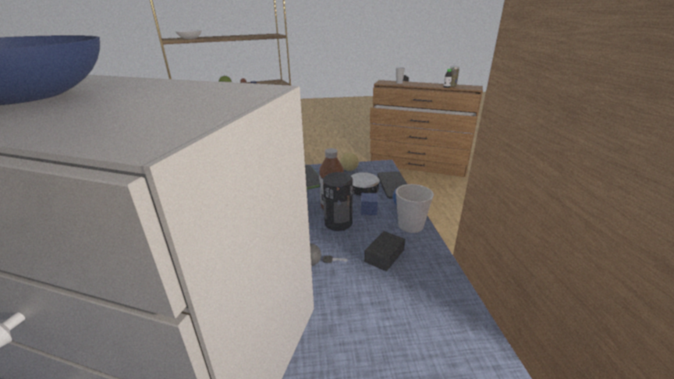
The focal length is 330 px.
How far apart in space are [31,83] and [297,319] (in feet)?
1.347

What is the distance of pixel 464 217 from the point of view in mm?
1237

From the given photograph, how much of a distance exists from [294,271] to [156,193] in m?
0.275

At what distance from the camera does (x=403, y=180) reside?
3.145 ft

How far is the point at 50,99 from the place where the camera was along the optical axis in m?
0.350

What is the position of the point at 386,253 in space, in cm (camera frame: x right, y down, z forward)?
(9.6, 12.4, 64.2)

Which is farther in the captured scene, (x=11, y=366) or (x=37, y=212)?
(x=11, y=366)

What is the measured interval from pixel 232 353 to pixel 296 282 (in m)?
0.153

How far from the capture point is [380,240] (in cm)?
67.8

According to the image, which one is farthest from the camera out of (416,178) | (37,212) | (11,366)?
(416,178)

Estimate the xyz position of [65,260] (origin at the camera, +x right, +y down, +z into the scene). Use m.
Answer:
(-0.207, 0.055, 0.255)

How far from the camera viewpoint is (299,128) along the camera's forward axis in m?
0.407

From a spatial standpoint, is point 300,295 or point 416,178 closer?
point 300,295

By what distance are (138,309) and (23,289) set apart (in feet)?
0.428

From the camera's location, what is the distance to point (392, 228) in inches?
30.17

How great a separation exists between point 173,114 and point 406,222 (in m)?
0.554

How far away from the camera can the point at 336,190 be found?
2.312 feet

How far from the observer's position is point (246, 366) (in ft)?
1.159

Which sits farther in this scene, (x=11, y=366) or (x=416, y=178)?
(x=416, y=178)

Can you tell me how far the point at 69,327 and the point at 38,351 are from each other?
0.114 metres

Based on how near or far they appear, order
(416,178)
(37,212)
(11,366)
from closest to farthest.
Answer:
(37,212), (11,366), (416,178)

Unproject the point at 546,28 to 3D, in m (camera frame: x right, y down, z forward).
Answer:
(0.486, -0.372, 0.775)

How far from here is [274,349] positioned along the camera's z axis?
0.423 metres
